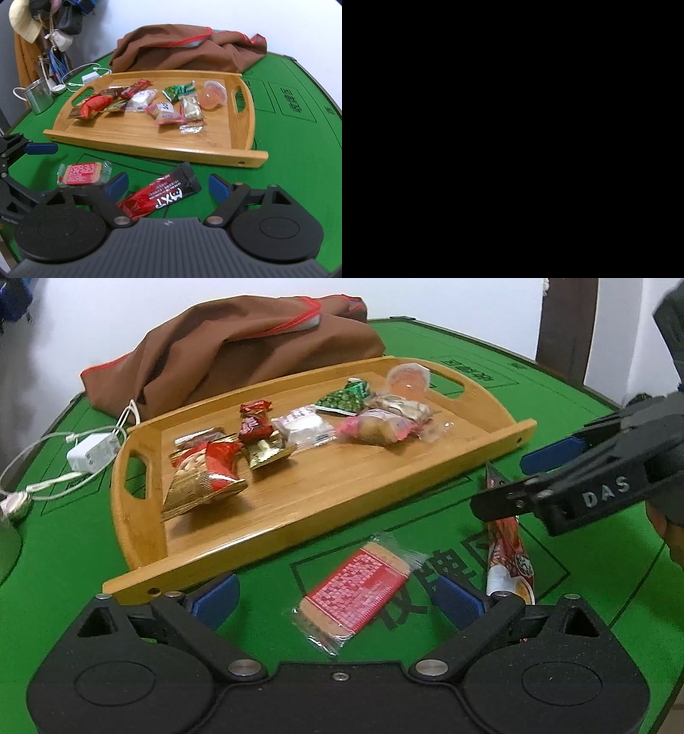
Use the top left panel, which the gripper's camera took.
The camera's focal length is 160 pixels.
the red-and-black bar at (x=162, y=197) depth (millimetres): 161
range to the wooden tray at (x=149, y=148) (millimetres): 195
the spot at (x=71, y=50) depth estimate (millimetres): 966
range to the spot at (x=45, y=59) (millimetres): 644
more distant of the spot at (x=272, y=72) / the spot at (x=102, y=172): spot at (x=272, y=72)
the spot at (x=228, y=84) distance from lens (millimetres): 320
distant one of the spot at (x=125, y=81), the spot at (x=65, y=167): spot at (x=125, y=81)
